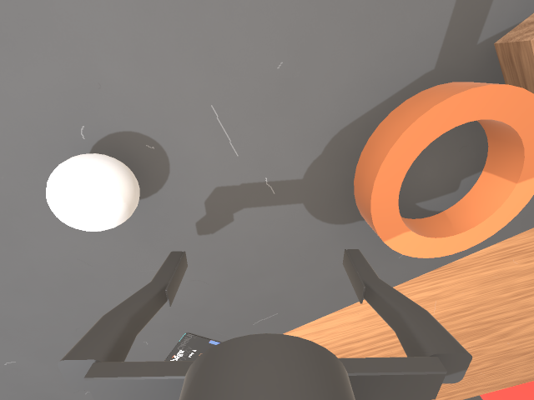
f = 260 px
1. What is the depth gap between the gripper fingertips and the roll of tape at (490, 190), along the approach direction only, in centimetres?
3.1 centimetres
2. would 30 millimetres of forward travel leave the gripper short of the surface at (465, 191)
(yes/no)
Yes
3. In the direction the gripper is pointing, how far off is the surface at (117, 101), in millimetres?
15 millimetres
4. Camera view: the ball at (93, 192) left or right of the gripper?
Left
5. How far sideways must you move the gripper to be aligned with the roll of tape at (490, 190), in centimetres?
Right 15.1 centimetres
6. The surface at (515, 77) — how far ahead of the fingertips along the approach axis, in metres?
0.029 metres
